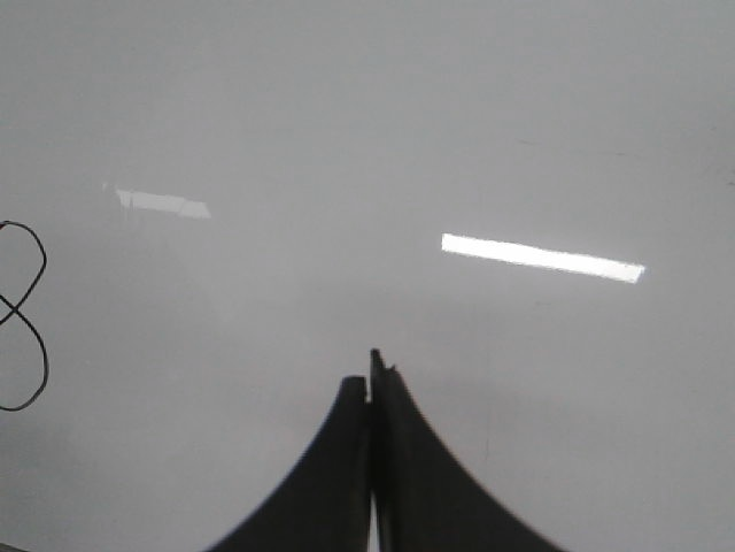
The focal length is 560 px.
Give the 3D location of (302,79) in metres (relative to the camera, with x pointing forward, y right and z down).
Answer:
(0.392, -0.042, -0.126)

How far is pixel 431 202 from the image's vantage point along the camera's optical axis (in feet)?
1.205

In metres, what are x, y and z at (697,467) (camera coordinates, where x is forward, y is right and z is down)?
(0.332, 0.194, 0.119)

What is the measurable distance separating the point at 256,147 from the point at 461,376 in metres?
0.208

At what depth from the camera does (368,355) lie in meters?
0.372

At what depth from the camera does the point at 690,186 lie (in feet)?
1.106

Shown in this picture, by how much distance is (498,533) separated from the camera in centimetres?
6.3

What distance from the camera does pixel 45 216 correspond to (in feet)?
1.415

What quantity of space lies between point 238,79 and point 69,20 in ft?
0.482

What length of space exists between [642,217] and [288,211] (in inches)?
8.82

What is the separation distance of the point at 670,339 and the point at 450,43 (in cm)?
22.8

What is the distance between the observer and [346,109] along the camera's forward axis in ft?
1.258

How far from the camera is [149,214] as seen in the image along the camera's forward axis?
414mm

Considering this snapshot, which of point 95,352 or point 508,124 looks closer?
point 508,124

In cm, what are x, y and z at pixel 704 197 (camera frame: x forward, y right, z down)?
(33.5, 20.0, -3.8)

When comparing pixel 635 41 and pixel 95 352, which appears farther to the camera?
pixel 95 352

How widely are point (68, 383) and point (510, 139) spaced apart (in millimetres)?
358

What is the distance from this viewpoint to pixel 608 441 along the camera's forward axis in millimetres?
342

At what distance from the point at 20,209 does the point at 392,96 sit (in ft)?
0.971

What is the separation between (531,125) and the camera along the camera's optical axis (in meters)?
0.356

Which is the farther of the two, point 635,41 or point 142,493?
point 142,493
